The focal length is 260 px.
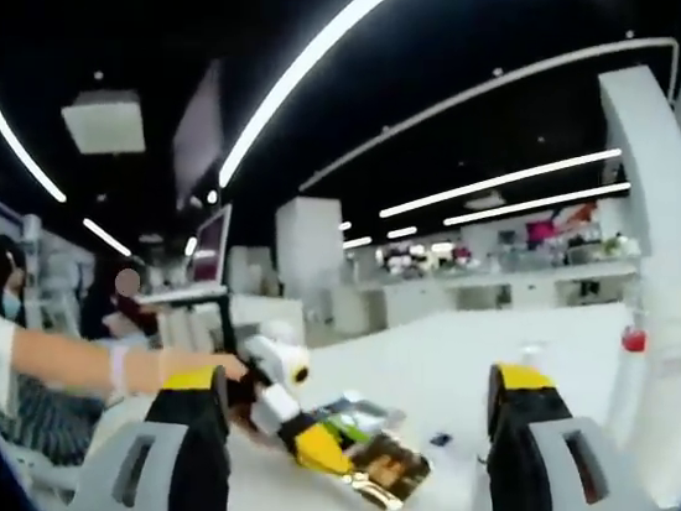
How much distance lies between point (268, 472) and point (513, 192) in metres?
5.446

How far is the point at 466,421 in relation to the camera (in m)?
0.248

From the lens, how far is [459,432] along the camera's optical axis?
0.229m

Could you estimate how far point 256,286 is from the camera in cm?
499.9

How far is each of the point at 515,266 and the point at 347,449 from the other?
15.895 ft

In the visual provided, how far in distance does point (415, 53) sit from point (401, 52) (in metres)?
0.129

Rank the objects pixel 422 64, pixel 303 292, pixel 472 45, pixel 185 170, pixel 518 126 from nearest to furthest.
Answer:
pixel 185 170 → pixel 472 45 → pixel 422 64 → pixel 518 126 → pixel 303 292

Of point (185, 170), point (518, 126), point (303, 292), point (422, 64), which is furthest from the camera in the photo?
point (303, 292)

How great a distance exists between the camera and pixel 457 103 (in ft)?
7.623

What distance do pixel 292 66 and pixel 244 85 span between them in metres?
0.737

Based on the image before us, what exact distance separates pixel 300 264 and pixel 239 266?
57.83 inches

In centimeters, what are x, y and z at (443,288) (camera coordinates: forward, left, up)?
(263.9, -109.7, -35.9)

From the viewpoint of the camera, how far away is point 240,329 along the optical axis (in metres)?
1.906

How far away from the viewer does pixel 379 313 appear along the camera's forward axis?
11.952 feet

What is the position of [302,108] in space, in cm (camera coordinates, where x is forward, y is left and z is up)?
(274.0, 47.1, 173.2)

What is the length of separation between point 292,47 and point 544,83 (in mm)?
2558

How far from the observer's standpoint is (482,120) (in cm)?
268.3

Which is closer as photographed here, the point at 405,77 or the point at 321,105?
the point at 405,77

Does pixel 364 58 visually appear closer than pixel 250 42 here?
No

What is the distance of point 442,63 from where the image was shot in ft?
6.240

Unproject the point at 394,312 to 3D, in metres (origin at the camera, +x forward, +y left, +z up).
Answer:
(3.010, -0.629, -0.673)

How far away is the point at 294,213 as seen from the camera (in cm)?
471.6

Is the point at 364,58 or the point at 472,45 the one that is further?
the point at 364,58
